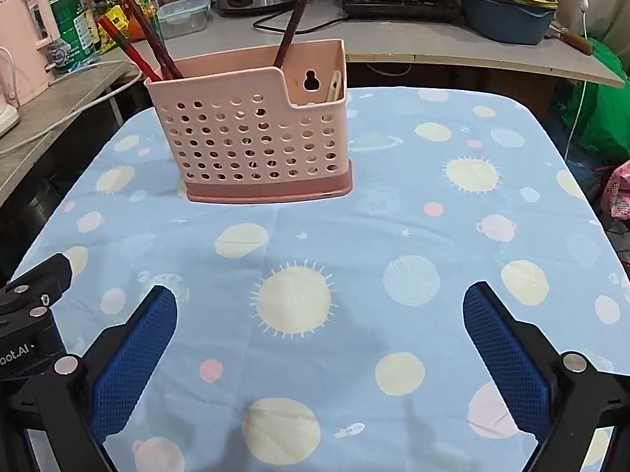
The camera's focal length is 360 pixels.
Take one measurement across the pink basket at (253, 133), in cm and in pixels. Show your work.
Real size ≈ 15.7 cm
Edge pixels: (243, 48), (258, 202)
Size in pixels = √((258 - 243)² + (202 - 48)²) = 155 px
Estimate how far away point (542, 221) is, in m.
0.308
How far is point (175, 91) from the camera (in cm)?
28.9
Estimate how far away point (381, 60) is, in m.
0.584
